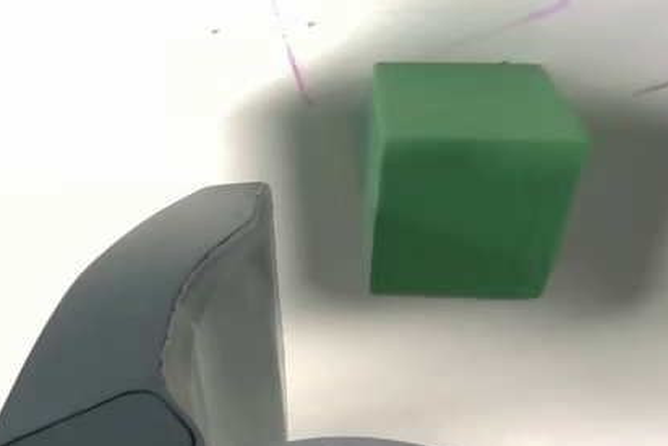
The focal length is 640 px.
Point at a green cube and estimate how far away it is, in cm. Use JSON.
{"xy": [480, 148], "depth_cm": 12.0}
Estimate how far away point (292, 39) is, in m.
0.152
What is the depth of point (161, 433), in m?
0.070
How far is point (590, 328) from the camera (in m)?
0.196
